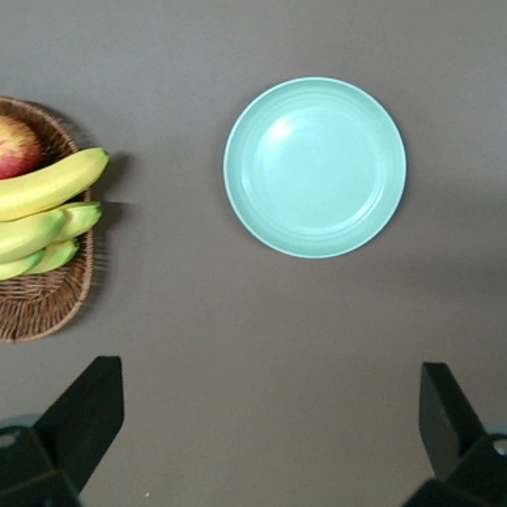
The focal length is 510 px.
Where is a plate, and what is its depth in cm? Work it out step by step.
Position in the image: (315, 169)
Edges: (222, 167), (407, 167)
Span in the image = 407 - 222 = 185 px
Real span ≈ 20.2 cm
Depth = focal length * real span / span in the image = 510 * 20.2 / 185 = 55.7 cm
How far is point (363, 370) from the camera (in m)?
0.61
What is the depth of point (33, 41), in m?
0.56
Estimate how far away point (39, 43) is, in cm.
56.6
